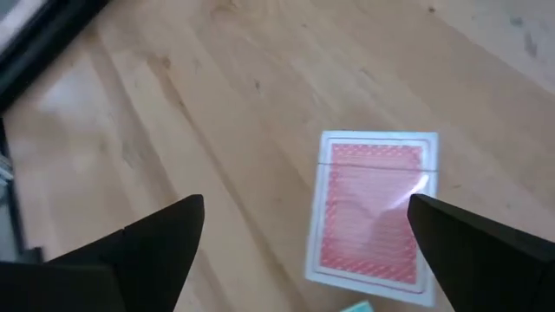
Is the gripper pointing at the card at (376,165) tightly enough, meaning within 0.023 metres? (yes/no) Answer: No.
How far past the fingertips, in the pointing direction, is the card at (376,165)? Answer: Only counting the approach direction, the card at (376,165) is forward of the fingertip plane by 5.6 centimetres.
